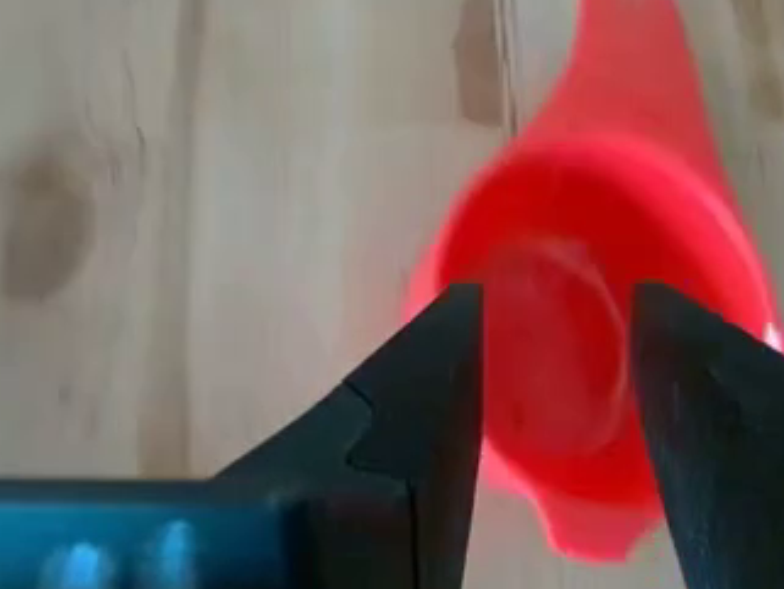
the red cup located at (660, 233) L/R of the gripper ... right
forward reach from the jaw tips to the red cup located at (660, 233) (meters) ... 0.057
